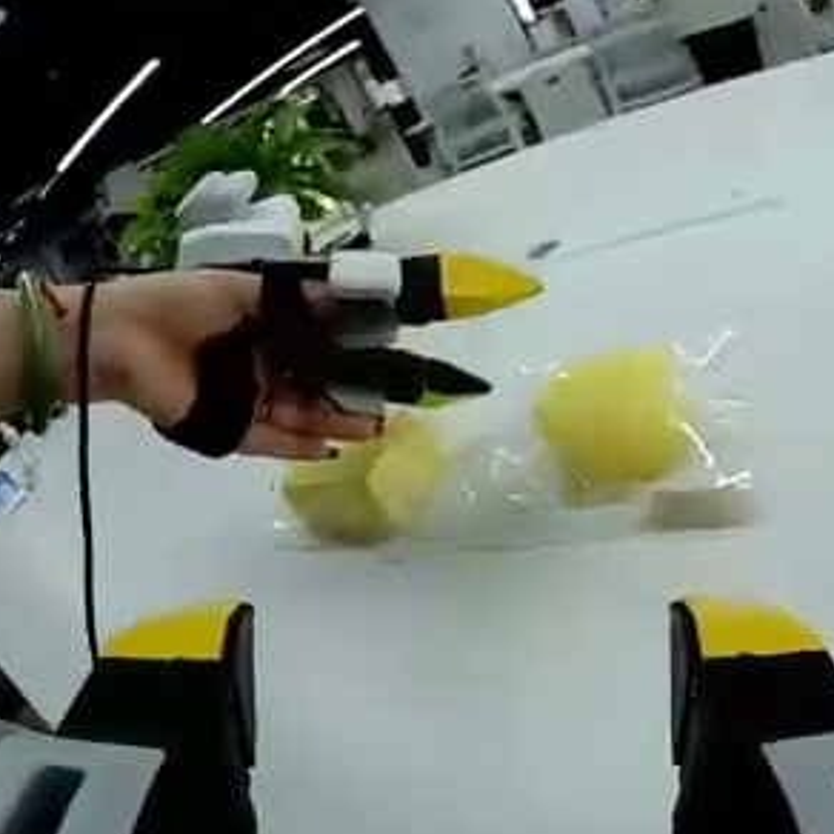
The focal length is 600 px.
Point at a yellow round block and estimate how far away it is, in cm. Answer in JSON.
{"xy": [612, 418], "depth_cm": 28.2}
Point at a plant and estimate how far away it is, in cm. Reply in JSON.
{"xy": [295, 155], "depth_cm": 84.1}
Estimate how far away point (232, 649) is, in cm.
8.6
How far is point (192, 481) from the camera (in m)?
0.560
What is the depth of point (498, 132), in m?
3.359
